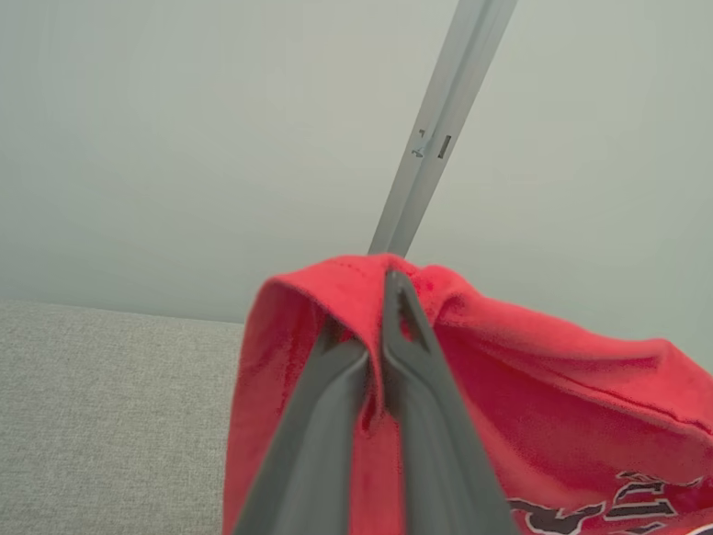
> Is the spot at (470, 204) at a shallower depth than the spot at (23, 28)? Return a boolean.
False
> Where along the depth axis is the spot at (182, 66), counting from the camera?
~41.2 centimeters
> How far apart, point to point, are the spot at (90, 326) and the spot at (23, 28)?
~26.6 centimeters
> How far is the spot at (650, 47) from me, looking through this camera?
~47.8 centimeters
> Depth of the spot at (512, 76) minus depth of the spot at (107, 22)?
~10.1 centimeters
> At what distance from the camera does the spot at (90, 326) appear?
~33.6 centimeters
